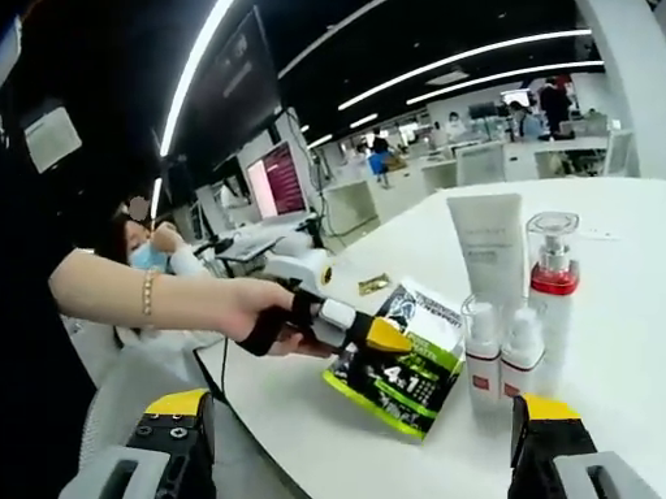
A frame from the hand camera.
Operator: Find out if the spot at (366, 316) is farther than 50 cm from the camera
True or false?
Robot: false
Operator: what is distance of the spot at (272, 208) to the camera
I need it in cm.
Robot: 96.9 cm
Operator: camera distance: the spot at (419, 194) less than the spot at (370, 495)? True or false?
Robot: false
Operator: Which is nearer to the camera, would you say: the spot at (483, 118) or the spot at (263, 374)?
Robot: the spot at (263, 374)
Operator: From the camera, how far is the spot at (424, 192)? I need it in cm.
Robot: 268.7 cm
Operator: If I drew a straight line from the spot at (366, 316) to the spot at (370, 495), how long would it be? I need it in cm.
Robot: 17.4 cm
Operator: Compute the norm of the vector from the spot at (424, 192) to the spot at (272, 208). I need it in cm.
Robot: 211.8 cm
